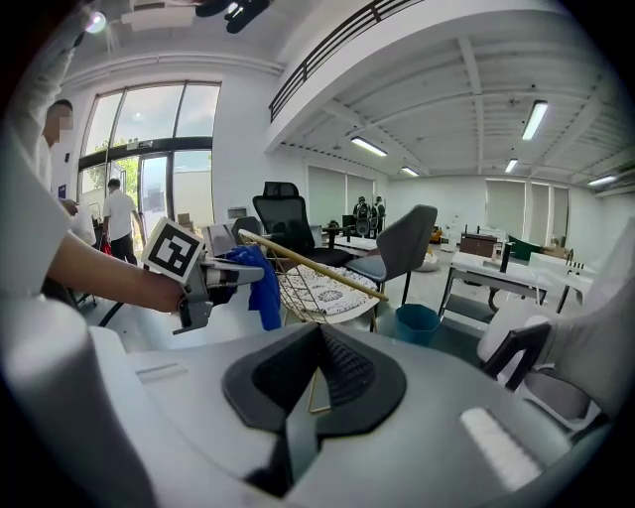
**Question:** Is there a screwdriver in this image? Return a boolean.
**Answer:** False

**Question:** Locate any cloth with one point. Write "can't see it" for anything that's not in the picture.
**Answer:** [262, 287]

**Question:** What's the range from the camera to the spot at pixel [218, 170]?
**Answer:** Roughly 2.65 metres from the viewpoint.

